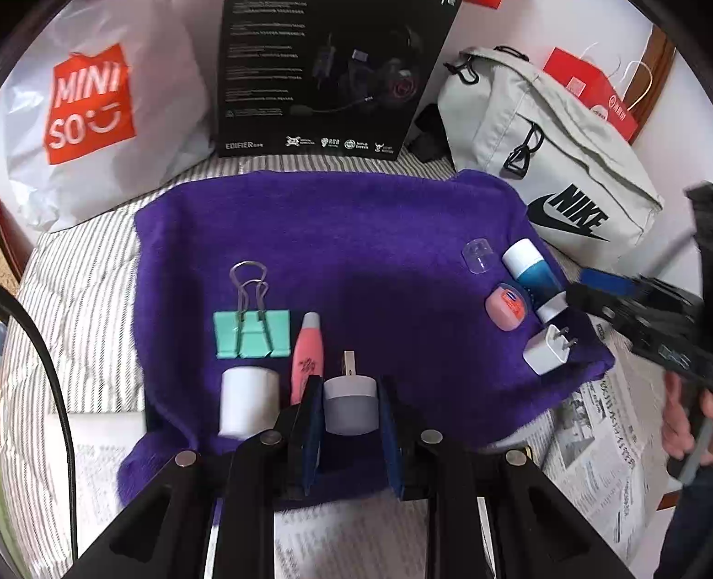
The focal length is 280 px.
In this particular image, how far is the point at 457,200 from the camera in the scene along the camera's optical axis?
25.4 centimetres

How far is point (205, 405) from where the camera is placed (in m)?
0.12

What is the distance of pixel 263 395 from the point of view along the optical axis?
0.378 feet

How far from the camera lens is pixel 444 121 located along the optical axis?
0.31 m

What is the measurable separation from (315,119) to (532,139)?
231 mm

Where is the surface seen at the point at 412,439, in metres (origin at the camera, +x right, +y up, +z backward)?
(0.018, -0.046, -0.076)

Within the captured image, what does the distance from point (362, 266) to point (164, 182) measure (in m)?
0.21

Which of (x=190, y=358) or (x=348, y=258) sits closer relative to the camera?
(x=190, y=358)

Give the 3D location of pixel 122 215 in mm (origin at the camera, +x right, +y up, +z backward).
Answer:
(-215, 74, -188)

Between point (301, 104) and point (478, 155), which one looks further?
point (478, 155)

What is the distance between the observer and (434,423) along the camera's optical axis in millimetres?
151

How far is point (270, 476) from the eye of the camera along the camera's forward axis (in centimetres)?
6.2

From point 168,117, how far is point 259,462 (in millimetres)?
252

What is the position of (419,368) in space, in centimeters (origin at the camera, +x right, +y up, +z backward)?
(4.0, -4.9, -16.8)

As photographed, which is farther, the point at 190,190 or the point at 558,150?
the point at 558,150

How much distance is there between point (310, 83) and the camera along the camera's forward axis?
214 millimetres

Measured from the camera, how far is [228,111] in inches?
8.38

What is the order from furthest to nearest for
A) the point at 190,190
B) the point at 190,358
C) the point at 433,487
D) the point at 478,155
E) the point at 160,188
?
the point at 478,155 → the point at 160,188 → the point at 190,190 → the point at 190,358 → the point at 433,487

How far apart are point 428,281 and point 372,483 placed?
14.7cm

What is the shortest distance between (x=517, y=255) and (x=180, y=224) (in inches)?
10.69

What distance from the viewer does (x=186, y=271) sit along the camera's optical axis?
0.511ft

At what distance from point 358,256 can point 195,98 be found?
8.35 inches

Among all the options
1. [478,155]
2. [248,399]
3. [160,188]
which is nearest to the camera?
[248,399]
